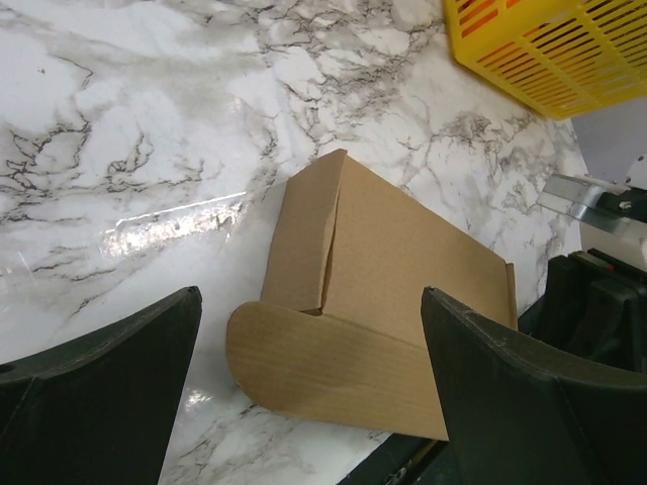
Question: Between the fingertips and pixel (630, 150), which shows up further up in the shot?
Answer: pixel (630, 150)

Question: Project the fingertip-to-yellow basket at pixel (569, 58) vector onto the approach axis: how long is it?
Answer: 32.9 cm

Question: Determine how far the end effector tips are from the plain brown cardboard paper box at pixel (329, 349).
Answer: 4.6 cm

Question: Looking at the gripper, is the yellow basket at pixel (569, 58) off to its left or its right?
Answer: right

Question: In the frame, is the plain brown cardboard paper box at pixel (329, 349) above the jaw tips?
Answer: no

